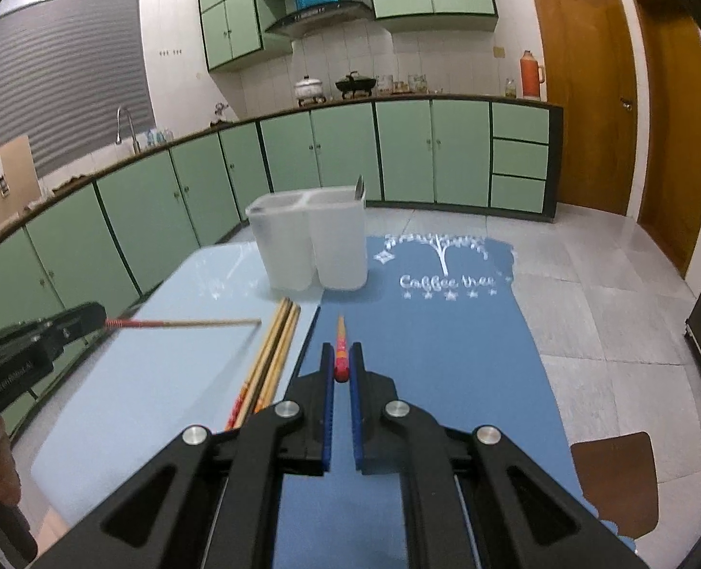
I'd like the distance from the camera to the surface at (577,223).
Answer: Approx. 158 centimetres.
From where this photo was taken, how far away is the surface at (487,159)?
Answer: Approx. 154 centimetres.
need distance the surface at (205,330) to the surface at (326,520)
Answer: Approx. 28 centimetres.
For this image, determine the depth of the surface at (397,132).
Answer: Approx. 167 centimetres.
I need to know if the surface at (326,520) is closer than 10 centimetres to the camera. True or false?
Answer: False.
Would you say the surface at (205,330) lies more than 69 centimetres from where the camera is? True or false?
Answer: False.
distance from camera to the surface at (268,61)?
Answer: Approx. 207 centimetres.
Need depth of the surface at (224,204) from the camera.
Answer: Approx. 180 centimetres.
